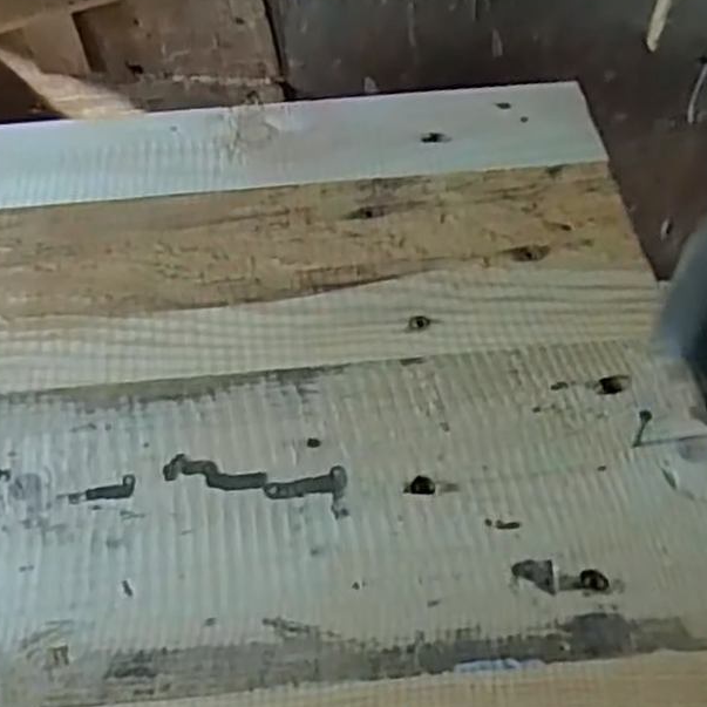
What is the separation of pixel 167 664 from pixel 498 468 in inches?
5.26

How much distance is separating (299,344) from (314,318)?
0.015m

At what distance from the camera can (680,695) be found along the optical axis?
0.289 metres

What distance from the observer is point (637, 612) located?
0.305 meters

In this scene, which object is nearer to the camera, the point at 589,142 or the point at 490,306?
the point at 490,306

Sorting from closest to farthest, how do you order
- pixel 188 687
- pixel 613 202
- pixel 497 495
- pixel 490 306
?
pixel 188 687 → pixel 497 495 → pixel 490 306 → pixel 613 202

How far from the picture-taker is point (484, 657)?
299 mm

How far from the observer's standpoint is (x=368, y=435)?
352mm

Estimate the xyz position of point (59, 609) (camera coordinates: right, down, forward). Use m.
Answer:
(-0.100, 0.087, 0.319)

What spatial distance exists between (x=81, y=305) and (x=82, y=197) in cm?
7.6

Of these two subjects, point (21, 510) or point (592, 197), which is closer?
point (21, 510)

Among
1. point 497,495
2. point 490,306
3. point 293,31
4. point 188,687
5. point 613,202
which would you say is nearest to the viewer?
point 188,687

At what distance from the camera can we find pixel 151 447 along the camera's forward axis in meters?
0.356

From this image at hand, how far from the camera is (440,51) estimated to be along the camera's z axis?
1.021 m

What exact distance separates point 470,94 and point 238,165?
137mm

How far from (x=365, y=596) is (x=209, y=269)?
0.173 metres

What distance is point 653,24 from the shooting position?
3.083 feet

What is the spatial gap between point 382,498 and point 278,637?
6.0cm

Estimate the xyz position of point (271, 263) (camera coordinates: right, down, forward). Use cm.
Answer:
(-3.8, -4.2, 41.4)

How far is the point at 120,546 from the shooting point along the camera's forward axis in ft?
1.087

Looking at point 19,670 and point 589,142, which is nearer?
point 19,670

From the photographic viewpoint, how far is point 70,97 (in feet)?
3.604

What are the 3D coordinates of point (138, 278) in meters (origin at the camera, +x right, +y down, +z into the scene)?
(-0.098, -0.035, 0.414)
